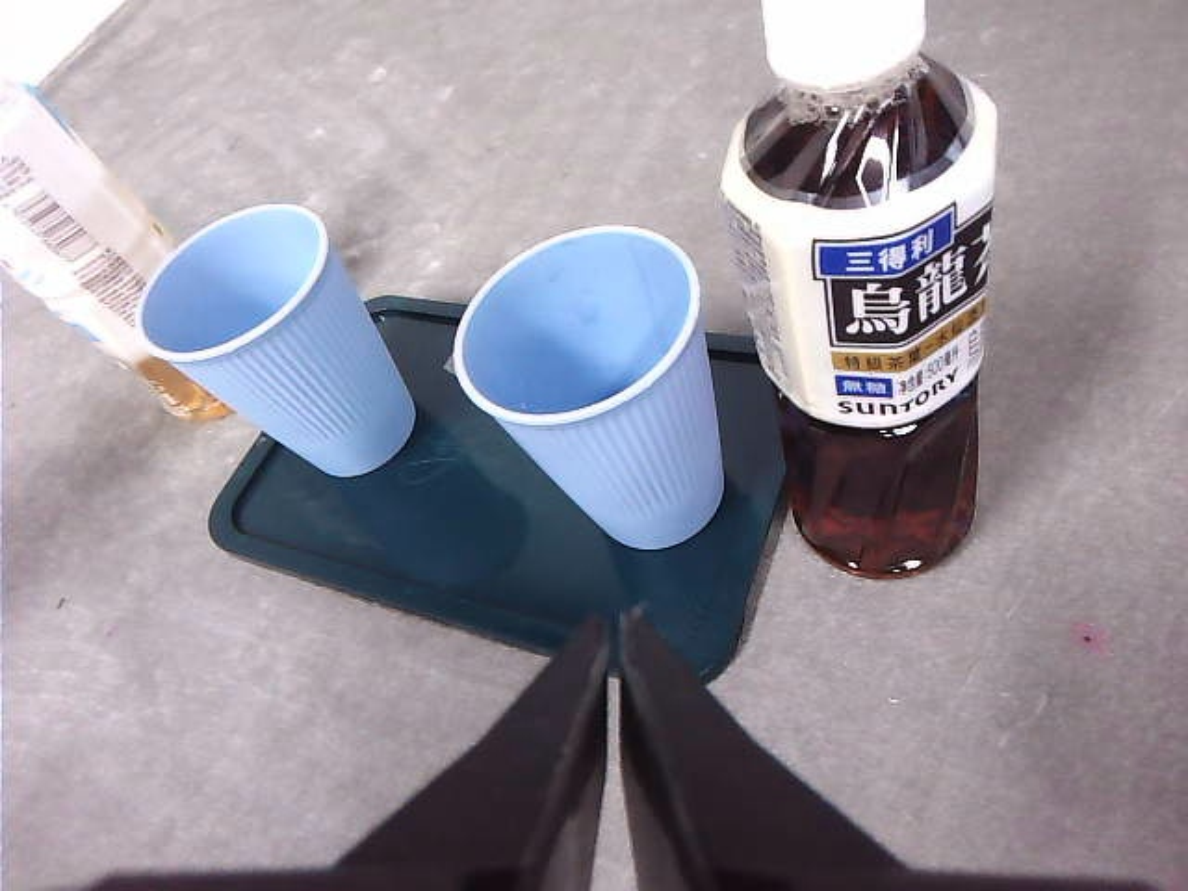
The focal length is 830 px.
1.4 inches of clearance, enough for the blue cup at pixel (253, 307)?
no
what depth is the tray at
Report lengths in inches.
approx. 14.3 inches
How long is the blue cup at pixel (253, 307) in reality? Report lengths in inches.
approx. 4.7 inches
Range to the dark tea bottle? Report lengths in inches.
approx. 6.9 inches
